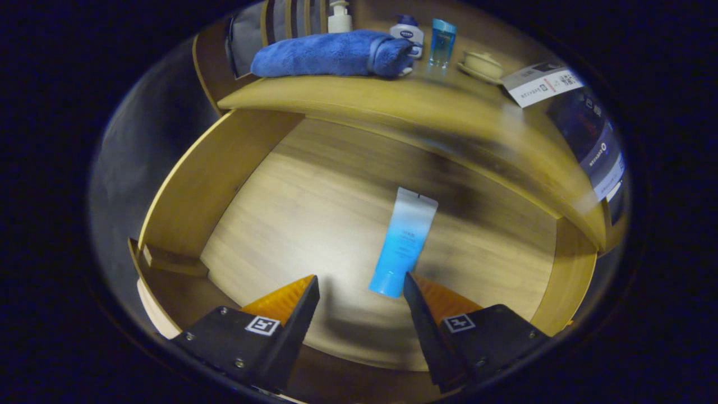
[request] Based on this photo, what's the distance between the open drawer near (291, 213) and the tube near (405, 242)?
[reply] ~130 mm
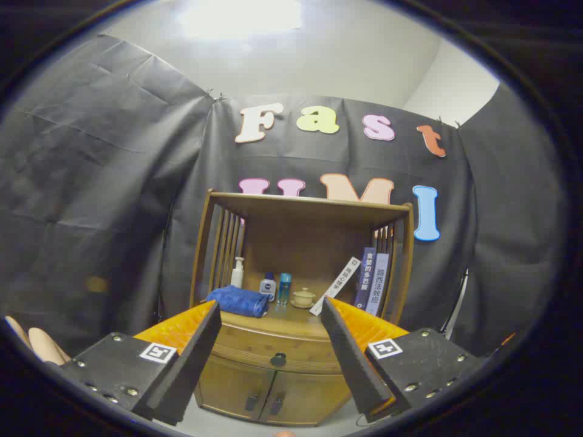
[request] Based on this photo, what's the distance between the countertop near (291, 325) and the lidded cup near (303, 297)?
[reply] ~167 mm
